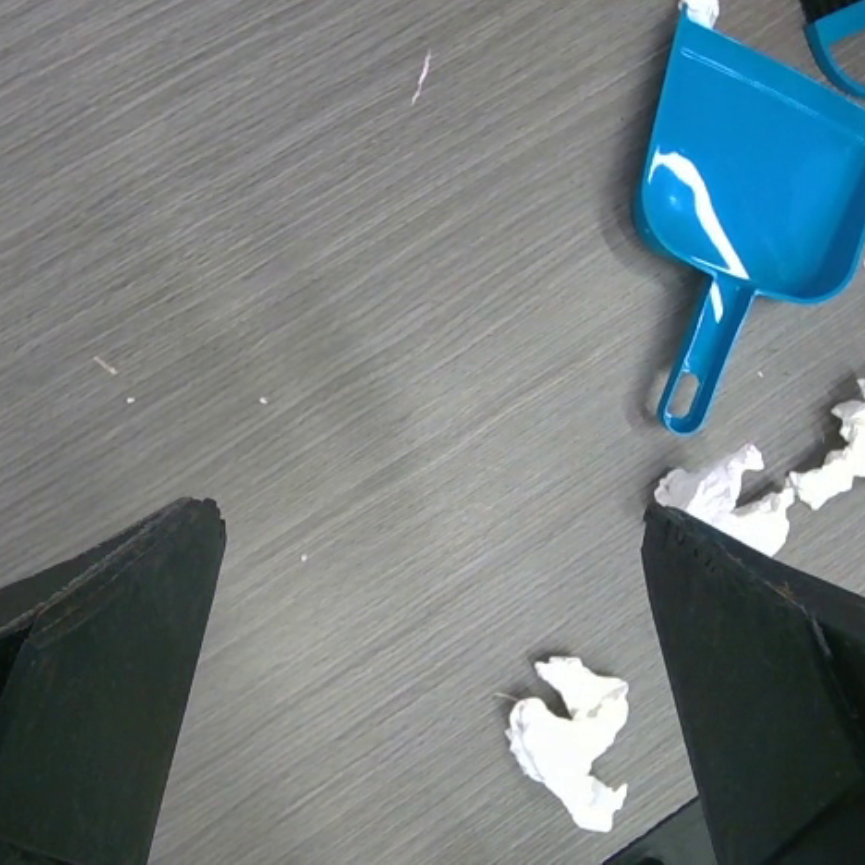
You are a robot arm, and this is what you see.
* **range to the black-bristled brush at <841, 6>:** 35cm.
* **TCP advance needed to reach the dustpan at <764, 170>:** 23cm.
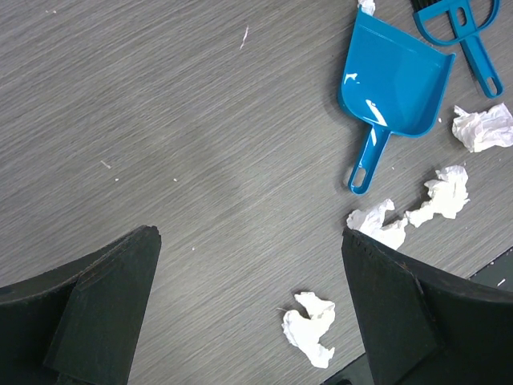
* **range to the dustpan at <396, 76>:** 34cm.
